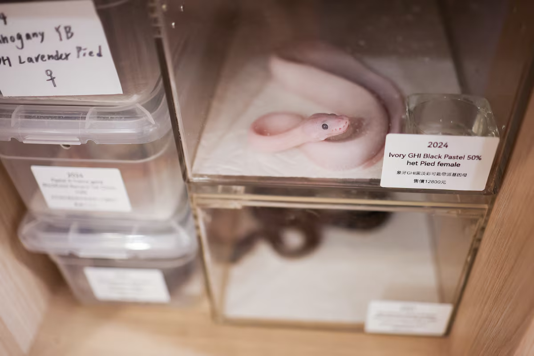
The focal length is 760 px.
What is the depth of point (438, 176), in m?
0.432
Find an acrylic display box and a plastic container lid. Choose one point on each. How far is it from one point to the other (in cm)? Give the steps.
Acrylic display box: pixel (336, 258), depth ≈ 57.7 cm
Plastic container lid: pixel (110, 238), depth ≈ 50.1 cm
Difference in the image plane ≈ 15.7 cm
Depth difference = 57.7 - 50.1 = 7.6 cm
Total distance = √(difference in the image plane² + depth difference²) = √(15.7² + 7.6²) = 17.4 cm
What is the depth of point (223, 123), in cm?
48.3
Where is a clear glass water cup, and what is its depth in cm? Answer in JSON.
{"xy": [449, 115], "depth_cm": 45.0}
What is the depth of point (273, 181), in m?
0.453
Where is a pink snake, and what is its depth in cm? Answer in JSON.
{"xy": [344, 102], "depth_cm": 46.6}
